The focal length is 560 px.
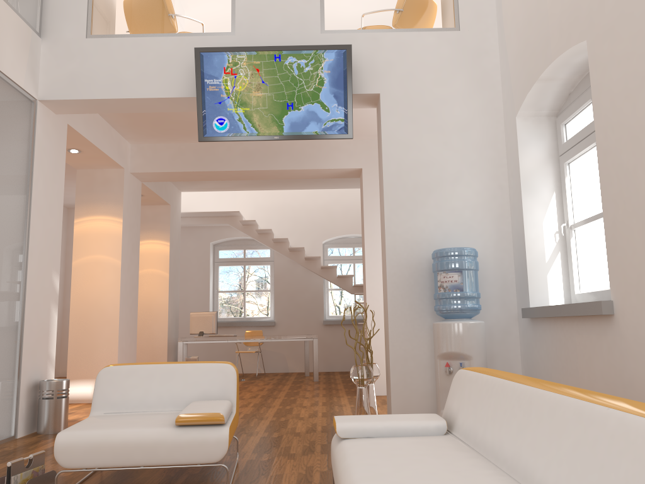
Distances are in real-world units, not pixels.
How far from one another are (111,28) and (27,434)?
12.3 feet

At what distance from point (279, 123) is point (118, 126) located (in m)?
2.95

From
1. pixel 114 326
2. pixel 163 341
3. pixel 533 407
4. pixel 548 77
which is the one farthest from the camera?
pixel 163 341

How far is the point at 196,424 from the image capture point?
3.05 meters

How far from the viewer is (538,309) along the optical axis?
419 cm

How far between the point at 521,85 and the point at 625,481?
3.93 meters

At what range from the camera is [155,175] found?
7.72 meters

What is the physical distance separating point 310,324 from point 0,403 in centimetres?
707

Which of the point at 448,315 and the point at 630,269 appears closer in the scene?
the point at 630,269

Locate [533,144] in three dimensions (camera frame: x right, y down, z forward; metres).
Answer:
(1.79, -0.83, 4.74)

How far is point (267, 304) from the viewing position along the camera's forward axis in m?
13.3

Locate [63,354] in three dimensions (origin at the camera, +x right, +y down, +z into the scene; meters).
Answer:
(-5.13, 2.23, 11.09)

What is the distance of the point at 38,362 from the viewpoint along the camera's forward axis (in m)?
5.06

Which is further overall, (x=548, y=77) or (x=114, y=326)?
(x=114, y=326)

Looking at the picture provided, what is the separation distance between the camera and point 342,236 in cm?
1151

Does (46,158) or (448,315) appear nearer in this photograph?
(448,315)

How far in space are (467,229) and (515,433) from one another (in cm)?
314

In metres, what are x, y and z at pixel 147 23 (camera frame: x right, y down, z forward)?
(-1.65, -2.07, 5.28)

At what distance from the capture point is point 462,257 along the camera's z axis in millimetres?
4474

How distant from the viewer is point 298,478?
10.8 feet

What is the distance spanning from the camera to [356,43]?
5.21m

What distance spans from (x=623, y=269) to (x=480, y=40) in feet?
9.62

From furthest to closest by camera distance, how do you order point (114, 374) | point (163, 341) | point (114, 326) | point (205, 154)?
1. point (163, 341)
2. point (205, 154)
3. point (114, 326)
4. point (114, 374)
